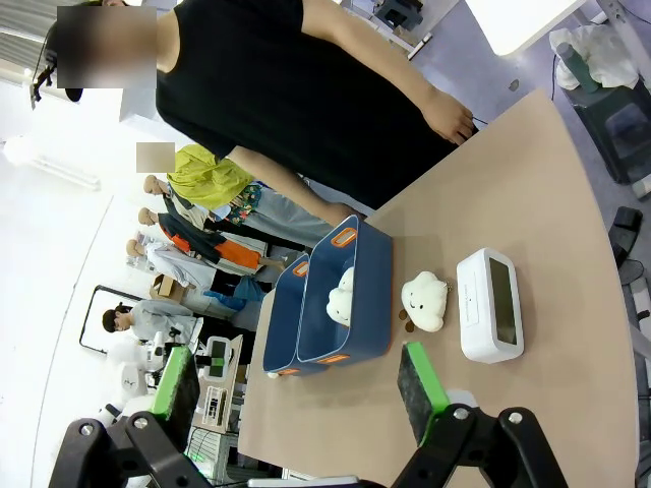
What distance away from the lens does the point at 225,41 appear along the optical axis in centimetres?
61.4

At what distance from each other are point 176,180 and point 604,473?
260.0cm

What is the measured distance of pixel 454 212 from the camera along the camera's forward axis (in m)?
0.607

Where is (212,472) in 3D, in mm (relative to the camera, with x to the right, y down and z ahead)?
(-653, 1264, 1781)

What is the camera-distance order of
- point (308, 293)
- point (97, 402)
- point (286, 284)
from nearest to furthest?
1. point (308, 293)
2. point (286, 284)
3. point (97, 402)

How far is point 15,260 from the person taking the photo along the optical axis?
3.824m

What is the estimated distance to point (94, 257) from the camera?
15.730 ft

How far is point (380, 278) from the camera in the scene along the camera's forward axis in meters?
0.684

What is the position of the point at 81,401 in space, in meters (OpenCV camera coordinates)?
(-3.167, 1.941, 3.768)

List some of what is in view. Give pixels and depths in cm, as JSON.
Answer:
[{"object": "clock", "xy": [488, 306], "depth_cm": 39.8}]

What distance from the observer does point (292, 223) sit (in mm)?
2488

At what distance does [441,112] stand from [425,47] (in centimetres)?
283.9

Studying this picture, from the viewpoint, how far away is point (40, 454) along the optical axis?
3006 millimetres

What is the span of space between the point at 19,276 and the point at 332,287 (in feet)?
16.855

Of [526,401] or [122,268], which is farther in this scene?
[122,268]

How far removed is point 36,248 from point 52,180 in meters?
1.212

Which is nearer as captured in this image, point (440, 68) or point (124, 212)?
point (440, 68)

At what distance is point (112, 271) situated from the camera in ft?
16.082
